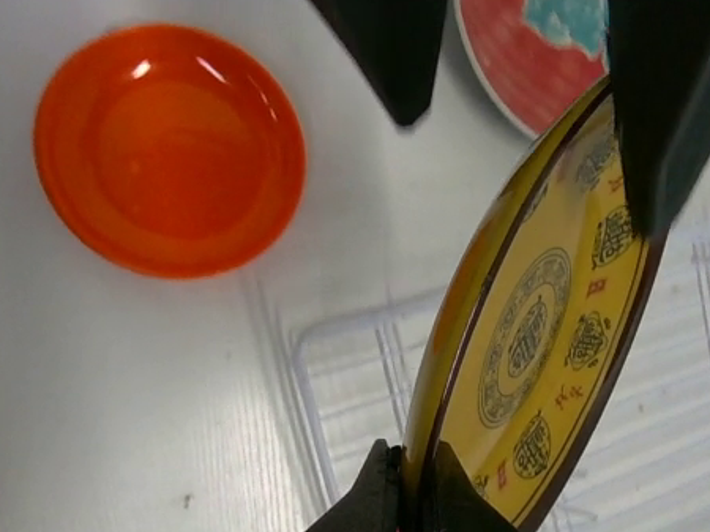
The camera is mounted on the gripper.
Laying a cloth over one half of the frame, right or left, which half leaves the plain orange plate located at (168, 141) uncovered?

Right

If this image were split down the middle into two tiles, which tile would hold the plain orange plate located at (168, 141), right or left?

Left

